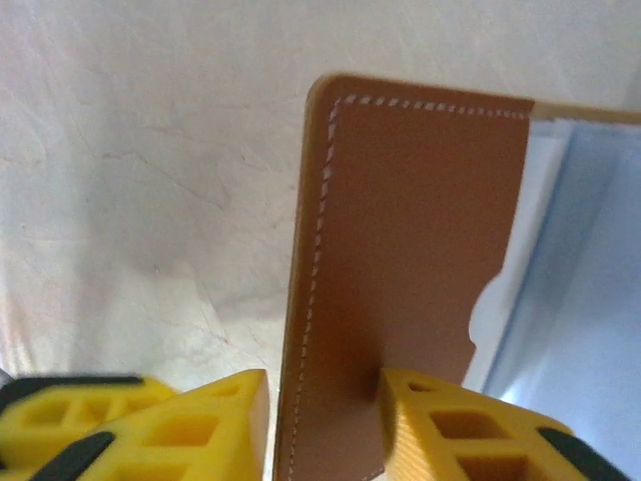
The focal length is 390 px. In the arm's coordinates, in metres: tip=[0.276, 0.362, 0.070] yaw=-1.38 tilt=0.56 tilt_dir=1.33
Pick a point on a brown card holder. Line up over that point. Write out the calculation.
Brown card holder: pixel (411, 170)
Going straight down, the gripper lands at: (322, 390)
Gap right in the image ≈ 0.018 m
Gap up in the image ≈ 0.052 m
Image right, in the arm's axes = (cos(yaw), sin(yaw)) = (cos(-1.38), sin(-1.38)) = (0.190, -0.982)
Image up, in the arm's axes = (-sin(yaw), cos(yaw)) = (0.982, 0.190)
Move = gap right × image right + gap up × image up = 0.018 × (0.190, -0.982) + 0.052 × (0.982, 0.190) = (0.054, -0.008) m
Target = tip + move = (0.276, 0.362) + (0.054, -0.008) = (0.330, 0.354) m
Length of the move = √(0.054² + (-0.008)²) = 0.055 m
Lined up already (within 0.02 m)? 0.055 ≥ 0.02, so no
